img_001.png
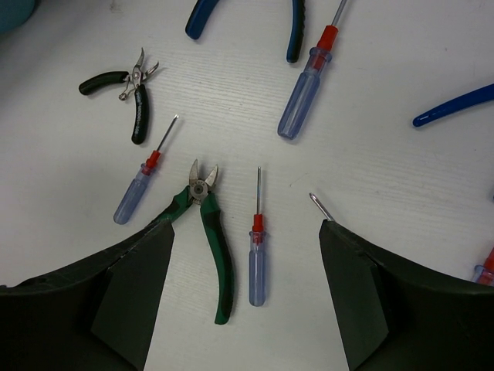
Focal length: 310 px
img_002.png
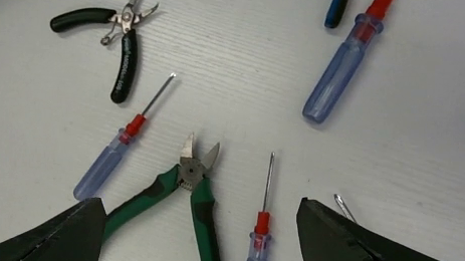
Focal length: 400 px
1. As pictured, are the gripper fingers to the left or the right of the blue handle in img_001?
left
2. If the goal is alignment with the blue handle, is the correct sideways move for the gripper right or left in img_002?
left
